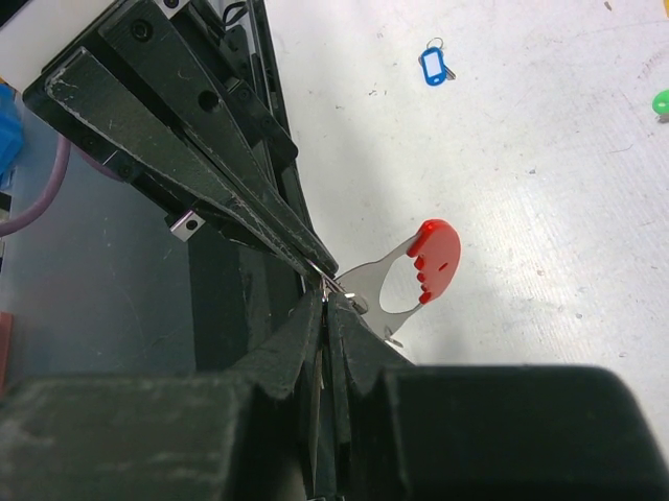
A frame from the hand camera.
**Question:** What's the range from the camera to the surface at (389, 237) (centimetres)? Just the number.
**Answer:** 40

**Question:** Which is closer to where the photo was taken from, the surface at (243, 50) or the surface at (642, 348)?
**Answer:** surface at (642, 348)

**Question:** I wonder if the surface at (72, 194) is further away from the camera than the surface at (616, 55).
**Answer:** yes

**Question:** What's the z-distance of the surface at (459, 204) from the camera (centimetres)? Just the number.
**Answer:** 38

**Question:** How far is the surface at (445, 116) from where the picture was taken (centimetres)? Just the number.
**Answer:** 42

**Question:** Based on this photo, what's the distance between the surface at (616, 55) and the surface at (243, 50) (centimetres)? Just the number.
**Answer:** 44

